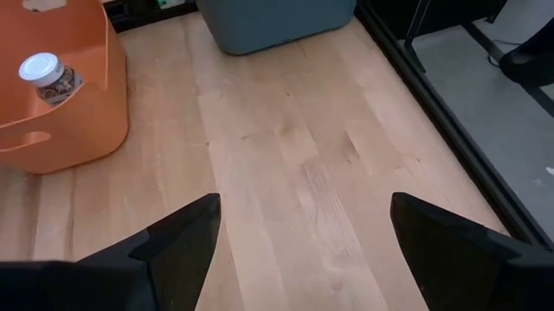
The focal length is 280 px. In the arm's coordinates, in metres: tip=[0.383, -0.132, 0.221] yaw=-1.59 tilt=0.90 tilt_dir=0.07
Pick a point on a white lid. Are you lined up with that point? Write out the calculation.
White lid: pixel (43, 73)
Going straight down, the gripper lands at: (310, 280)
Gap right in the picture ~ -0.298 m
Gap up in the picture ~ 0.209 m
Picture right, in the arm's axes = (cos(yaw), sin(yaw)) = (cos(-1.59), sin(-1.59)) = (-0.019, -1.000)
Picture up, in the arm's axes = (-sin(yaw), cos(yaw)) = (1.000, -0.019)
Move = gap right * picture right + gap up * picture up = -0.298 * (-0.019, -1.000) + 0.209 * (1.000, -0.019) = (0.215, 0.294) m
Target = tip + move = (0.383, -0.132) + (0.215, 0.294) = (0.598, 0.162) m
Length of the move = sqrt(0.215**2 + 0.294**2) = 0.364 m
Lined up (within 0.02 m)? 0.364 >= 0.02, so no
